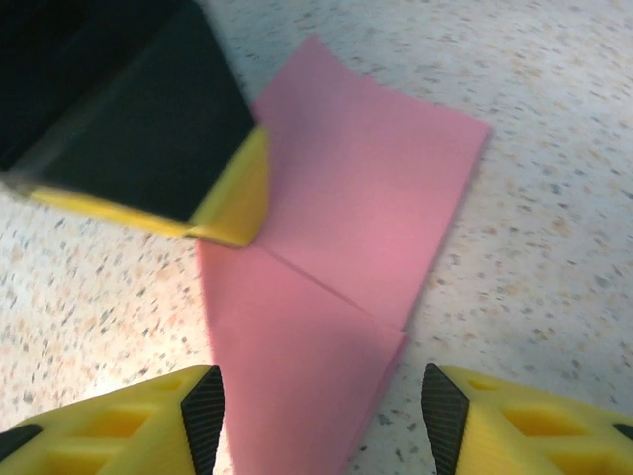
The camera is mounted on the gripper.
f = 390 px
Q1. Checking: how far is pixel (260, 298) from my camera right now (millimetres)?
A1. Roughly 156 mm from the viewpoint.

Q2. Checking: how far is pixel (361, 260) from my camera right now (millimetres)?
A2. Roughly 157 mm from the viewpoint.

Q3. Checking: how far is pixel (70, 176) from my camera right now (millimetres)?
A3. Roughly 77 mm from the viewpoint.

